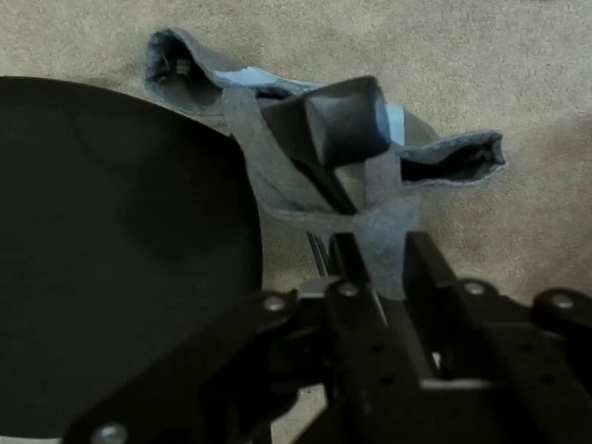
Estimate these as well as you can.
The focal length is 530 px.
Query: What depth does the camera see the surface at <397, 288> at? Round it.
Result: 19cm.
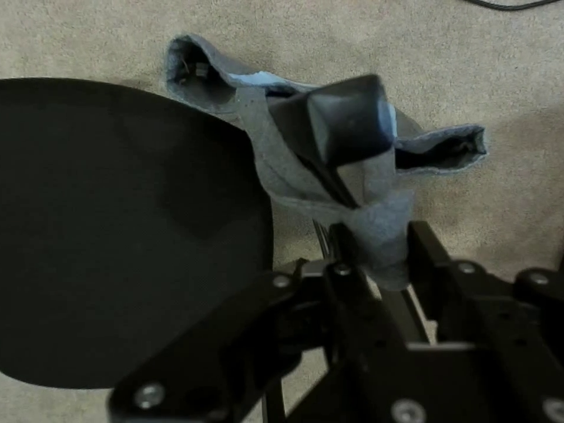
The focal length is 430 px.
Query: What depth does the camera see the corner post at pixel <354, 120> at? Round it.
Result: 13cm.
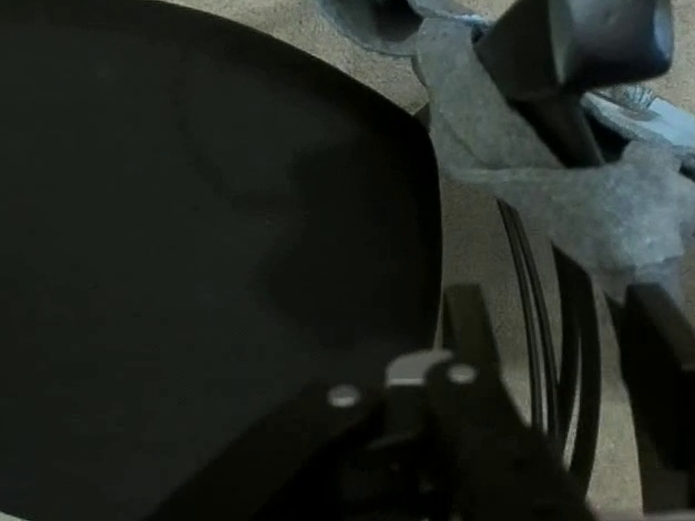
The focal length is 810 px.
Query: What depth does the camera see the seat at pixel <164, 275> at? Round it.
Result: 66cm.
